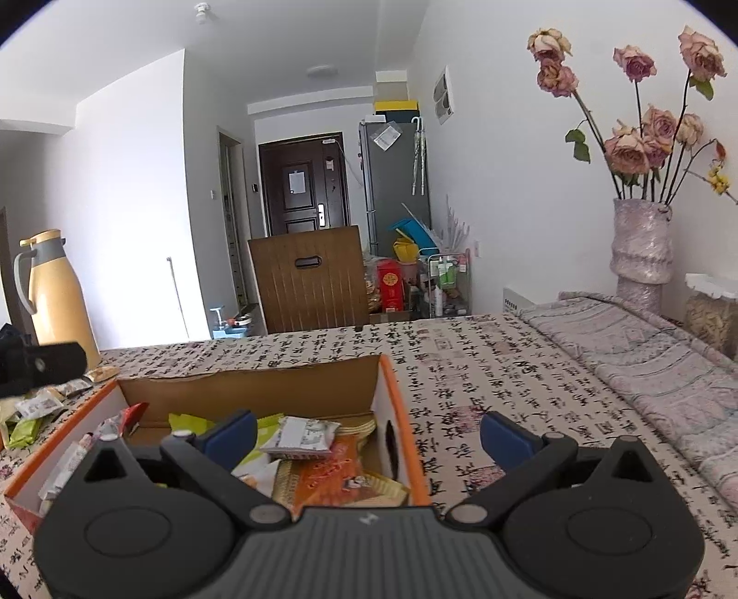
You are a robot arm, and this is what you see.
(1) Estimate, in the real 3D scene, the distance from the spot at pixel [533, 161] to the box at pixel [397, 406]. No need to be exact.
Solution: 46 inches
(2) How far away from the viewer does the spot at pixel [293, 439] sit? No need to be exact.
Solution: 11 inches
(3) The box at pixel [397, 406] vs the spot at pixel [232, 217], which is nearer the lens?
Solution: the box at pixel [397, 406]
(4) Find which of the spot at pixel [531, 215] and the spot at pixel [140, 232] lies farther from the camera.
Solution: the spot at pixel [140, 232]
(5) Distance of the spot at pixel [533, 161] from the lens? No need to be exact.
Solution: 40 inches
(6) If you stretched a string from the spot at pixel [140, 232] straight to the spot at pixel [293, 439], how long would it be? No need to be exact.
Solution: 114 inches
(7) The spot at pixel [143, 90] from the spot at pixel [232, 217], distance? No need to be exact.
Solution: 70 inches
